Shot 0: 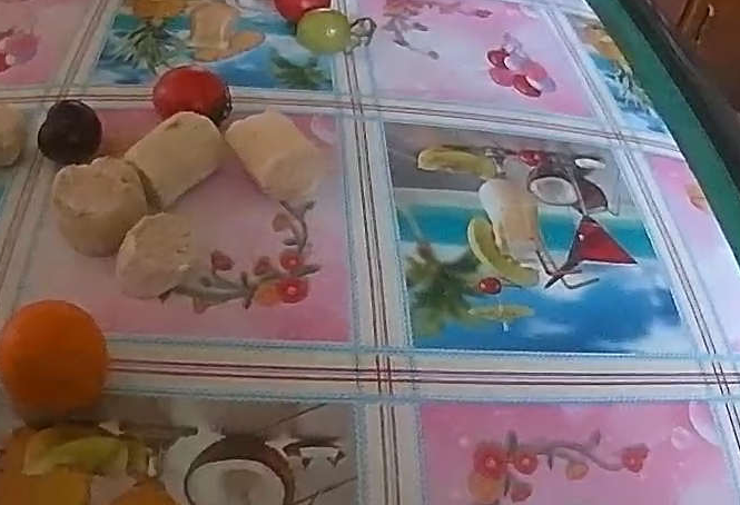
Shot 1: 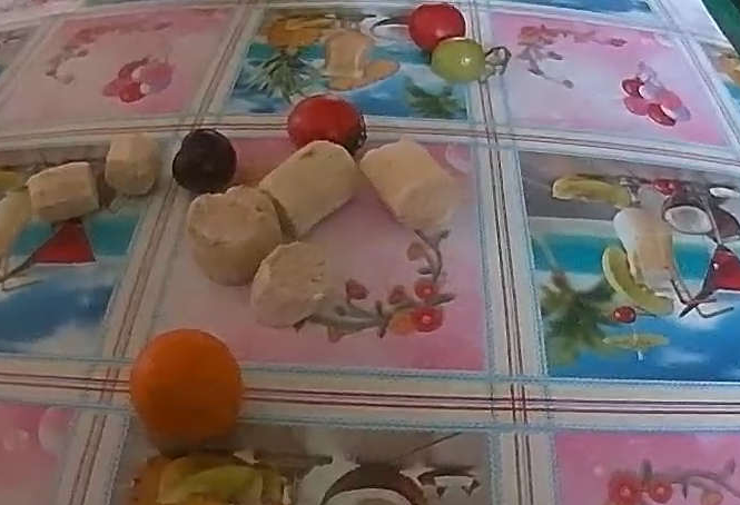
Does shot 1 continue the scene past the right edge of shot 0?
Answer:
No
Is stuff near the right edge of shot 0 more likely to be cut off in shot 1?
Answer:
Yes
